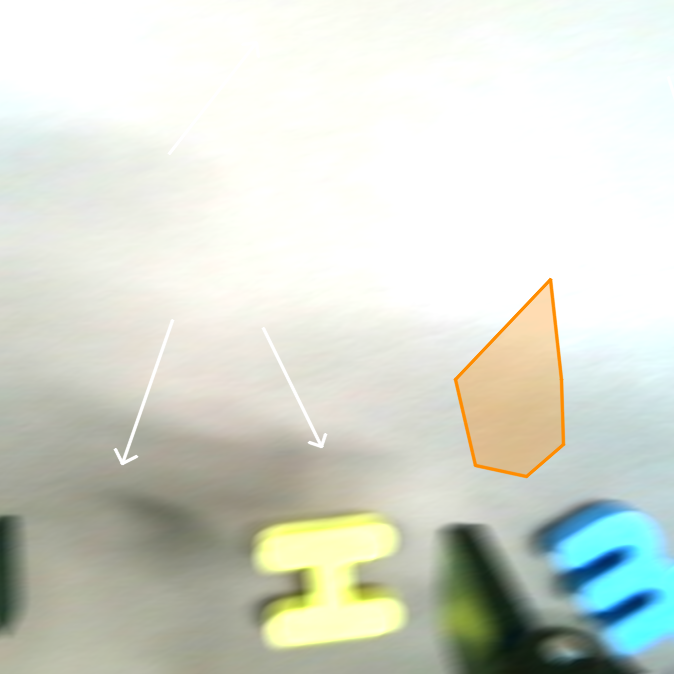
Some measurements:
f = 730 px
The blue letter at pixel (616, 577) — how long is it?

3.8 centimeters

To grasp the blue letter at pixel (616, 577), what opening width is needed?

2.4 centimeters

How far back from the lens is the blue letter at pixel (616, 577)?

18.3 centimeters

